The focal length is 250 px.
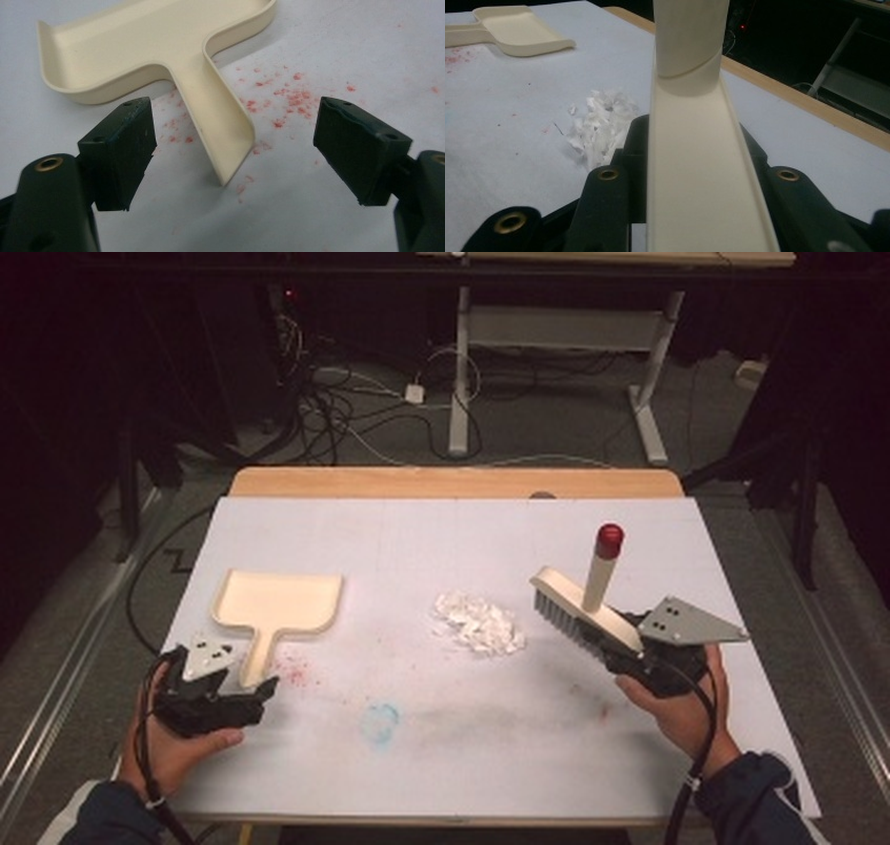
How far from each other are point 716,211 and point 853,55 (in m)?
1.651

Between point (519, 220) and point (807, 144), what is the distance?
32.0 cm

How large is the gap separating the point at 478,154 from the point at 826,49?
1686mm

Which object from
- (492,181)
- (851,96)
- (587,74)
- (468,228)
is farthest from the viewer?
(851,96)

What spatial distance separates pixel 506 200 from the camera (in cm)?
18.8

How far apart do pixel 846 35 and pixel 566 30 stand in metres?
1.436

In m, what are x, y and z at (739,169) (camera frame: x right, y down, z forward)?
(0.021, 0.013, 0.075)

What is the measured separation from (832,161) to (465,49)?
50.1cm

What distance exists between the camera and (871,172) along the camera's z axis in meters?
0.284

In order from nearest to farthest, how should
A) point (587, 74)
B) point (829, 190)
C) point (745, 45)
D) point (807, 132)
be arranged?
point (829, 190), point (807, 132), point (587, 74), point (745, 45)

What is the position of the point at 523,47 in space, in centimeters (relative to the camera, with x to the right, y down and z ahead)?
(-20.2, -11.0, 34.4)

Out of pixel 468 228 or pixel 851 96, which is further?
pixel 851 96

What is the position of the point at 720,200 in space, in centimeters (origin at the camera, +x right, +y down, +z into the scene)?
(1.4, 2.0, 6.8)

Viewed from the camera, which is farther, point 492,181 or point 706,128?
point 492,181

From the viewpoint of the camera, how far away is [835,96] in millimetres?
1468

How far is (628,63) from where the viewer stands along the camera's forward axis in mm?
393

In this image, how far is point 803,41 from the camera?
1538mm

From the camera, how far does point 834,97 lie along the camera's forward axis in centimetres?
147.5

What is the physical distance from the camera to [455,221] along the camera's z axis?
0.557 feet

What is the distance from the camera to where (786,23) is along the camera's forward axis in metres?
1.611

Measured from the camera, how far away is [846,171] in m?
0.279

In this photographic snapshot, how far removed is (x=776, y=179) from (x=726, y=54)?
6.485 ft

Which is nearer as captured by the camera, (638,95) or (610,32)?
(638,95)
